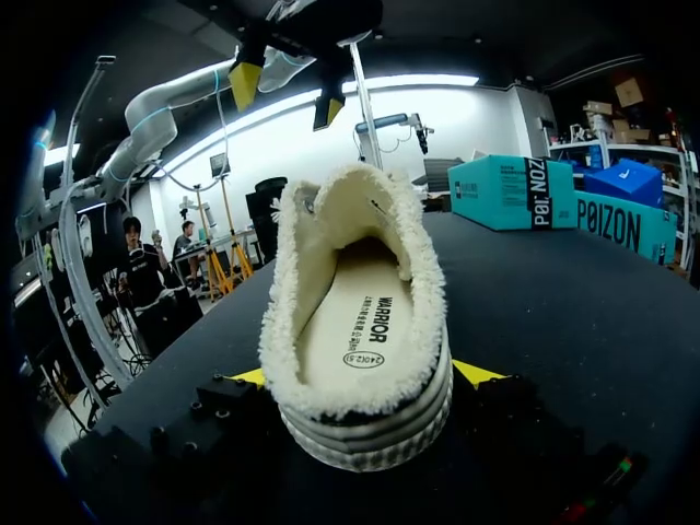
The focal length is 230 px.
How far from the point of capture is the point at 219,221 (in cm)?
343.0

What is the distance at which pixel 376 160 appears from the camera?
4.408ft

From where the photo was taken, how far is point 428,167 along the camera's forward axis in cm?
288.5

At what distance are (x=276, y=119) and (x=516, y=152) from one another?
4054 mm

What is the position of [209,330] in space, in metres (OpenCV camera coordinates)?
(-0.157, 0.053, 0.191)

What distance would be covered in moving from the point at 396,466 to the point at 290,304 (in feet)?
0.248

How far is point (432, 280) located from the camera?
8.1 centimetres

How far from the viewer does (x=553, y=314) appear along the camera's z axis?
0.128 metres

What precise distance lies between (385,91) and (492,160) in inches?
142.57

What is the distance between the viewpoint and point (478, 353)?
0.384 feet

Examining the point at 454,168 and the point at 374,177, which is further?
the point at 454,168

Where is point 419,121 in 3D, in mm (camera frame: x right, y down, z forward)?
(483, -1374, 1636)

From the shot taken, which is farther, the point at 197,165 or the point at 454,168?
the point at 197,165

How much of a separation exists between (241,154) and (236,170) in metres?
0.287

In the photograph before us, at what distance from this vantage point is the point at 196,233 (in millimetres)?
3352

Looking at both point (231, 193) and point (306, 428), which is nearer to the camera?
point (306, 428)

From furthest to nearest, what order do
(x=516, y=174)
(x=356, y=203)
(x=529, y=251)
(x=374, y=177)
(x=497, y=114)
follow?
(x=497, y=114) → (x=516, y=174) → (x=529, y=251) → (x=356, y=203) → (x=374, y=177)

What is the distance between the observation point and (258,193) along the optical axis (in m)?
1.830

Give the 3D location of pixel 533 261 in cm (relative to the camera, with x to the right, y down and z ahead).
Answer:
(20.5, -2.0, 22.5)

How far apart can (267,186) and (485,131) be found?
333.1cm

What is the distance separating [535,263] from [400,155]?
3.364m

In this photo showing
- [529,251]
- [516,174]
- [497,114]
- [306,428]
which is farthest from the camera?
[497,114]

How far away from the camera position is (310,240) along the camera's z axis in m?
0.129
